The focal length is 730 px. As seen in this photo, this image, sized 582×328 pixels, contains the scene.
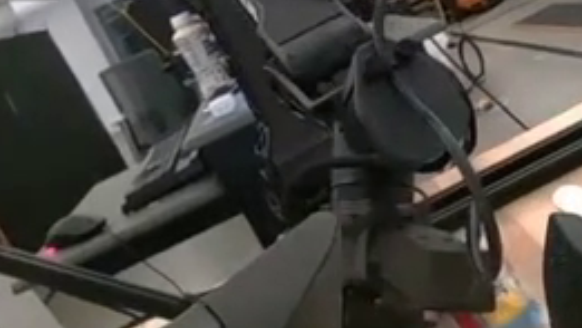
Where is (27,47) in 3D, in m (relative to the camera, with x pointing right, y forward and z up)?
(-1.903, 5.459, 0.858)

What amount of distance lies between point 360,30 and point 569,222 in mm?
404

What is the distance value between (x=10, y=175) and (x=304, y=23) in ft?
15.808

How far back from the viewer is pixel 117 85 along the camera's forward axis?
5.618 m

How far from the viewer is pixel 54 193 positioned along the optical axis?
5.205 meters

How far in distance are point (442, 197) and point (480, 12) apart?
592.4 cm

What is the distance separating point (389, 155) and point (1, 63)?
17.416 ft

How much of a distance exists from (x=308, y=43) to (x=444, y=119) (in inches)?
4.76

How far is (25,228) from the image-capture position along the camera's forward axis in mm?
4862

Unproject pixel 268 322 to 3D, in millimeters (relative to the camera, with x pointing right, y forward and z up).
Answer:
(-2, 72, -16)

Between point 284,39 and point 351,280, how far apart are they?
17.0 cm

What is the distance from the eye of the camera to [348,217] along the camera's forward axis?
1.539 feet

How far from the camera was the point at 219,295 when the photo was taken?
0.080 m

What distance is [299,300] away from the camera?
7.7cm

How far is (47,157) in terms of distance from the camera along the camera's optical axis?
525.5 cm

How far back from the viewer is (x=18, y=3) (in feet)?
18.472

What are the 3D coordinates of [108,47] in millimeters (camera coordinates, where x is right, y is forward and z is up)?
(-1416, 5808, 921)

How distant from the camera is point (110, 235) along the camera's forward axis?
3.944 feet
